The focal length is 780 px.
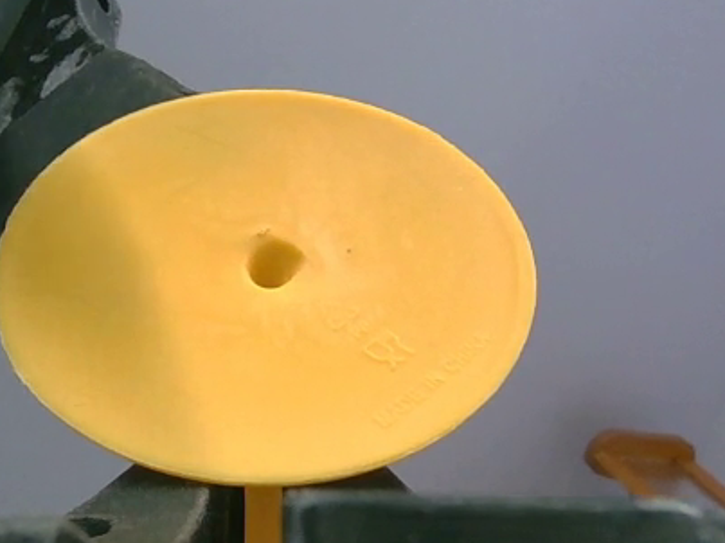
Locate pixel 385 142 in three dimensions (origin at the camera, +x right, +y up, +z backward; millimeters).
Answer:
(4, 21, -127)

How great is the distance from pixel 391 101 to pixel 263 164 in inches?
17.65

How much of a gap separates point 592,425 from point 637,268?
0.154 meters

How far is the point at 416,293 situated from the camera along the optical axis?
0.111 m

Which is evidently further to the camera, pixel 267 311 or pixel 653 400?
pixel 653 400

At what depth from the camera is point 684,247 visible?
694 mm

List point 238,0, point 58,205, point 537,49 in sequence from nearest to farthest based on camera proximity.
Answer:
point 58,205 → point 238,0 → point 537,49

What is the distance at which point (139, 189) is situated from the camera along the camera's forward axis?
11.7 cm

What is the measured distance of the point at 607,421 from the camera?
739 millimetres

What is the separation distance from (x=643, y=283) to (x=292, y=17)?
1.253 ft

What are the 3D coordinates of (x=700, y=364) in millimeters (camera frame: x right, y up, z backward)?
(316, -87, -751)

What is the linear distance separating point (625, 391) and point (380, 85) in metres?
0.377

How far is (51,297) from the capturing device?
10.2cm

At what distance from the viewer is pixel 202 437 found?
0.301 ft

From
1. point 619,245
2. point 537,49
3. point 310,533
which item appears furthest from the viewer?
point 619,245

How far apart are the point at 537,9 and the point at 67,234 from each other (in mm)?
529

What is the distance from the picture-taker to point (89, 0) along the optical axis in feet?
0.657

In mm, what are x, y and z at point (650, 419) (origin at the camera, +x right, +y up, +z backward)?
(272, -141, -755)

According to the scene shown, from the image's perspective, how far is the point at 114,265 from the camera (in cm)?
10.8

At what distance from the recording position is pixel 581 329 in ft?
2.262

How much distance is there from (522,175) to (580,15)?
12.3 centimetres

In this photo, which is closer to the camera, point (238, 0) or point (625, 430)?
point (238, 0)

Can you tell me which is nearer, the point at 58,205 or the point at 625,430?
the point at 58,205
